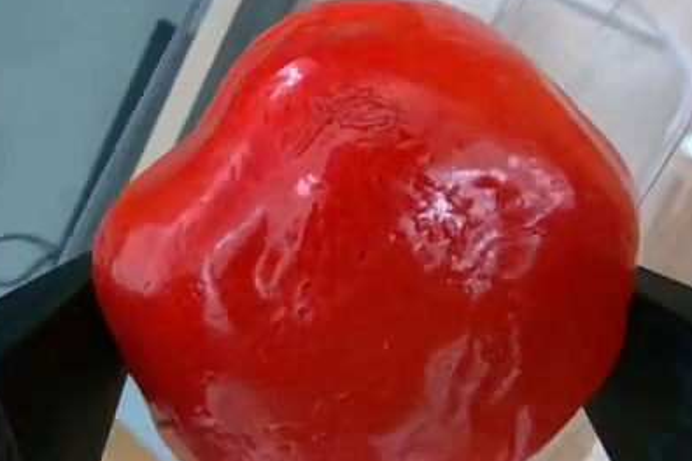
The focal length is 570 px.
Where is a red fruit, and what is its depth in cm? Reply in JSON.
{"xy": [363, 256], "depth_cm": 6.9}
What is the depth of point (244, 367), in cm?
7.3
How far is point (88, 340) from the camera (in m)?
0.080
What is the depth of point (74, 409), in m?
0.077
